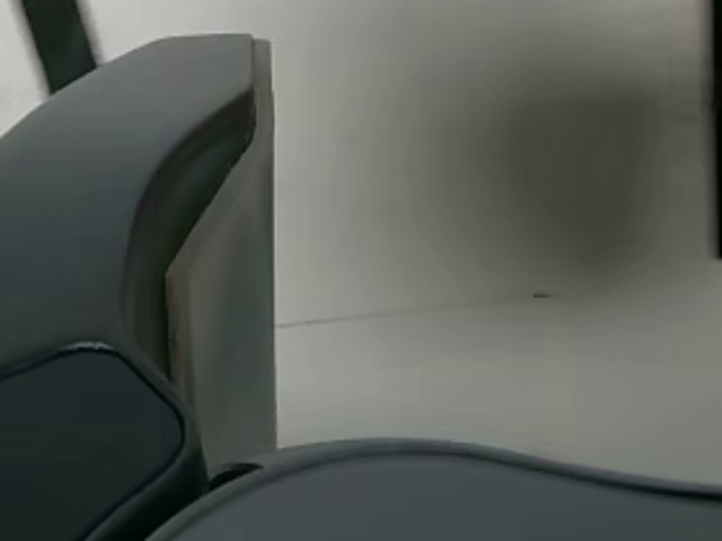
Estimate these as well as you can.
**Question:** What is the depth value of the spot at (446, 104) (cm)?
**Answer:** 30.1

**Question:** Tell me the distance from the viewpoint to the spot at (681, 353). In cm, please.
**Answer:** 34.5

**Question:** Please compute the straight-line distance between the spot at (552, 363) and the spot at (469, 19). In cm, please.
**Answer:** 12.2

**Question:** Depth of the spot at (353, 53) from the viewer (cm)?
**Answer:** 29.3

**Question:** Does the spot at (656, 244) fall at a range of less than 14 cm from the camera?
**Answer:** no

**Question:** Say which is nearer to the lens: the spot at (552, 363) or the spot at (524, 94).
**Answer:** spot at (524, 94)

